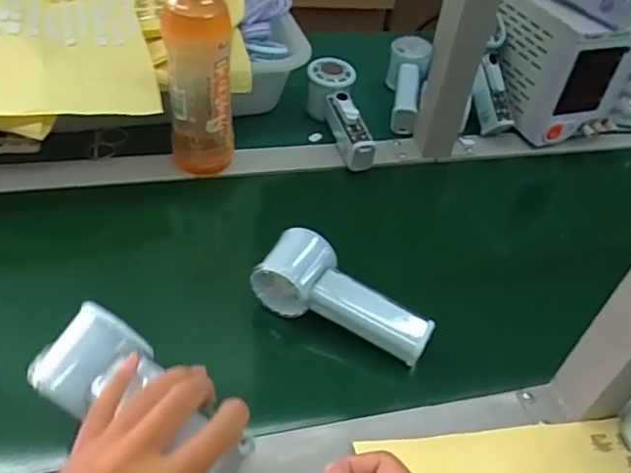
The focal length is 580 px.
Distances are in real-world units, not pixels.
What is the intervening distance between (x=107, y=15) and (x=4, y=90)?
0.192 meters

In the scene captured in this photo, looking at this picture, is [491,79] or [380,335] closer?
[380,335]

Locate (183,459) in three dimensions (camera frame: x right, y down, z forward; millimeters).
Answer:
(-67, 113, 290)

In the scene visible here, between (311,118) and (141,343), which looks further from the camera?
(311,118)

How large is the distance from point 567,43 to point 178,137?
427 millimetres

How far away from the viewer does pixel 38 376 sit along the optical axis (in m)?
0.350

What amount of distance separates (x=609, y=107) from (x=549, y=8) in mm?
140

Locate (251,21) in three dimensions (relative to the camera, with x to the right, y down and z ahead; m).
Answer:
(-0.078, -0.264, 0.705)

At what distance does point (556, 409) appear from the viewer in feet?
1.520

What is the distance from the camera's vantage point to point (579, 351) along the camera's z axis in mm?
434

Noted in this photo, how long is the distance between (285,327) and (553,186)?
42.9 centimetres

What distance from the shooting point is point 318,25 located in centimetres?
240.2

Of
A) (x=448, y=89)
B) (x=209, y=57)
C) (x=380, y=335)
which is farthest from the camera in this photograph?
(x=448, y=89)

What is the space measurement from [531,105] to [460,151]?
0.340 ft

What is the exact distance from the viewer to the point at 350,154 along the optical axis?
633 mm

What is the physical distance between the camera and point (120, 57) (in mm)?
584

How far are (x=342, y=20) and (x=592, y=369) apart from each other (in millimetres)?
2185

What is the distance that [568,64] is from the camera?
627 mm

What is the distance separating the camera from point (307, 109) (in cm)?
70.8

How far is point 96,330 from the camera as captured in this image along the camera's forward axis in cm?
36.6

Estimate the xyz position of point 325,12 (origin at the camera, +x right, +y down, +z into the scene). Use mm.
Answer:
(40, -920, 2357)

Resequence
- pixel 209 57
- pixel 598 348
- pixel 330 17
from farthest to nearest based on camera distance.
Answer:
pixel 330 17, pixel 209 57, pixel 598 348

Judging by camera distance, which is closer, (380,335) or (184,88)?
(380,335)
